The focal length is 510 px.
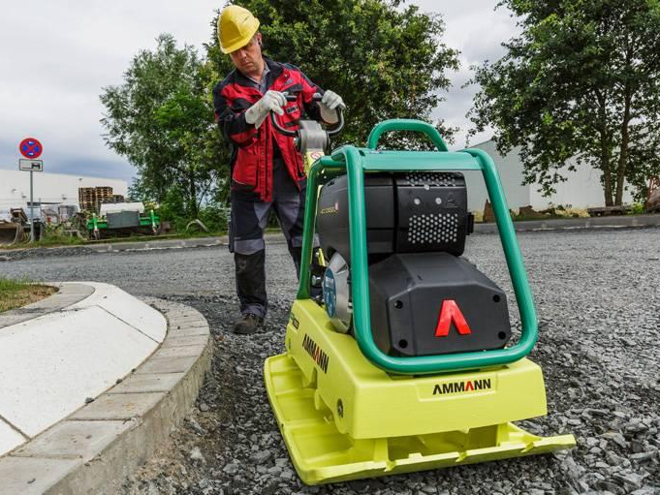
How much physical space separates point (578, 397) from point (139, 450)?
1.77m

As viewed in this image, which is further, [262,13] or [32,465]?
[262,13]

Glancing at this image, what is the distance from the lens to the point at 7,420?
154 cm

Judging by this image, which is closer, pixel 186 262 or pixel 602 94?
pixel 186 262

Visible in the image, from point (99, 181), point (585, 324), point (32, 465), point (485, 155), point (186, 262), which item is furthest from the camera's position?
point (99, 181)

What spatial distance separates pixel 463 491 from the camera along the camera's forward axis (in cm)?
157

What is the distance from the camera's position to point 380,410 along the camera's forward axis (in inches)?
57.5

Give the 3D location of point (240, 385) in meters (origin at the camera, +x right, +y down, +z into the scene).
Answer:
(-0.44, 0.67, 2.51)

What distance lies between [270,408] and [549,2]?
1583 centimetres

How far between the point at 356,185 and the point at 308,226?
741 mm

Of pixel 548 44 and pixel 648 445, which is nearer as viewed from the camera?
pixel 648 445

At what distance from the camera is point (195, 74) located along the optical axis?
2807cm

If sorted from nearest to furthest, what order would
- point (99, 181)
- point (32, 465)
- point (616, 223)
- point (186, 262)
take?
point (32, 465)
point (186, 262)
point (616, 223)
point (99, 181)

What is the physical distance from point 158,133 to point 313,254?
89.4ft

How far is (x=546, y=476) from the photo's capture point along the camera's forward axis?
5.32ft

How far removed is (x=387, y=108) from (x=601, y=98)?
5.94 meters

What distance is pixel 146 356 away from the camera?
7.62 ft

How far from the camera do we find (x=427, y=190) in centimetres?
171

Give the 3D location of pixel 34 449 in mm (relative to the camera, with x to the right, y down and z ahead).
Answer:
(-846, 580, 1471)

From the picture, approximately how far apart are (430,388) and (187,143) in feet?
56.7

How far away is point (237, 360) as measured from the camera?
9.24ft

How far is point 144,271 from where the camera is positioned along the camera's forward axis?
7.09 metres

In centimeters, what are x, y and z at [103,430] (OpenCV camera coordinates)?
(-69, 56, 156)
